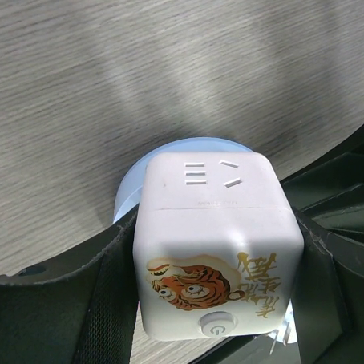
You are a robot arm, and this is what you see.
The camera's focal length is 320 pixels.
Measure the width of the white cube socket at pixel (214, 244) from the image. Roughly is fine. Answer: 54mm
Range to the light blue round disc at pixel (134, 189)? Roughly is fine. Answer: 168mm
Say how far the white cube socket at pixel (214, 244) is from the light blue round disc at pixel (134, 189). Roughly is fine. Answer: 86mm
